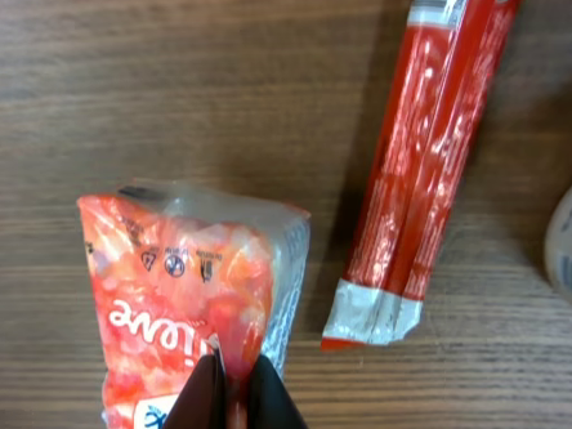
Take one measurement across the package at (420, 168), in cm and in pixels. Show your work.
True size: about 2.6 cm
Endpoints: (376, 154), (458, 181)
Apparent size = sqrt((458 - 376)^2 + (181 - 154)^2) = 86 px
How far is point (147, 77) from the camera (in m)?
0.14
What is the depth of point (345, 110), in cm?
13.6
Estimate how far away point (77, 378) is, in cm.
18.7
